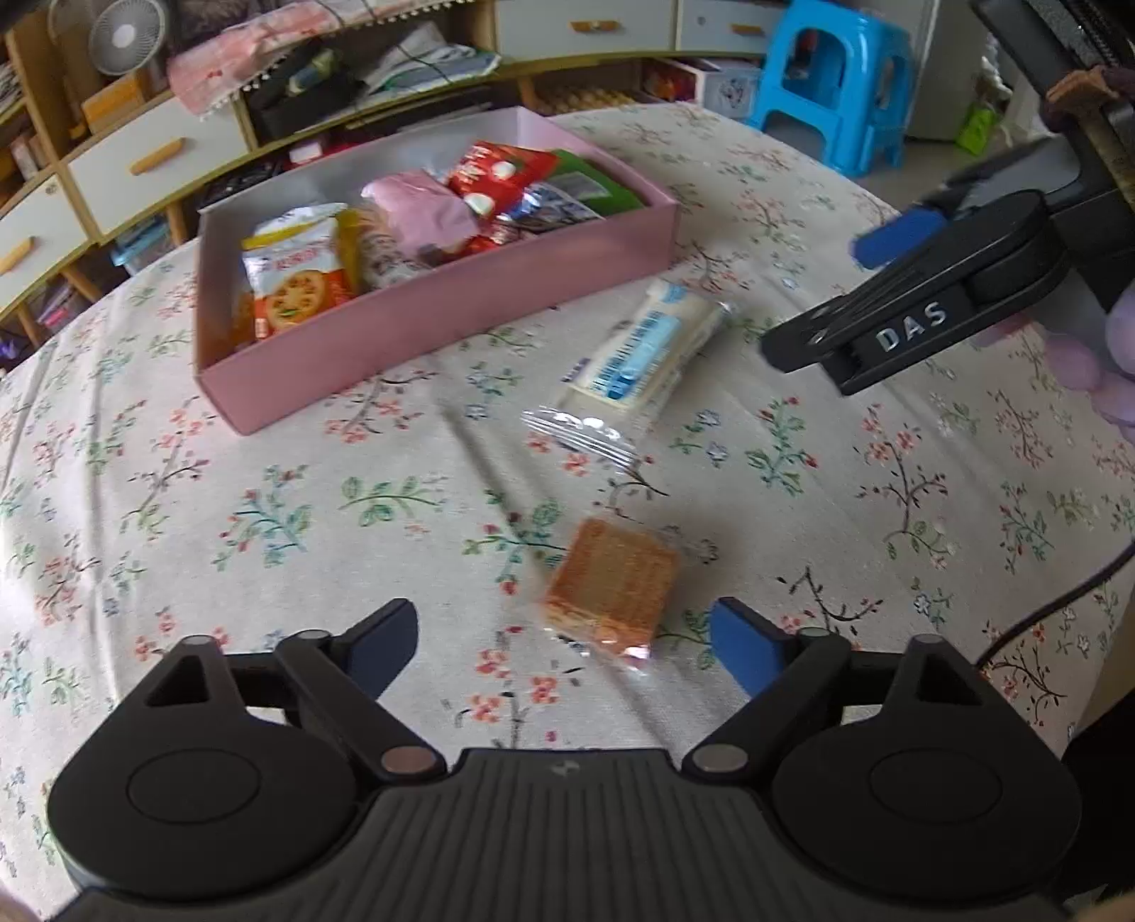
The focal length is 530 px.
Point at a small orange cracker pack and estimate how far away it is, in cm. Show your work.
Pixel: (610, 586)
Edge pixels: (588, 643), (635, 528)
Apparent span = sqrt((635 - 588)**2 + (643 - 528)**2) = 124 px
True span ~ 4.0 cm
Depth = focal length * true span / apparent span = 530 * 4.0 / 124 = 17.1 cm
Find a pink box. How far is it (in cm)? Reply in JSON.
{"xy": [454, 313], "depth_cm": 23.3}
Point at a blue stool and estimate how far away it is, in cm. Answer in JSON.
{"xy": [828, 79], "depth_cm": 108.7}
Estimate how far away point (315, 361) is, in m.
0.211
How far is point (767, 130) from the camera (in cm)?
113.4
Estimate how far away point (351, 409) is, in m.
0.225
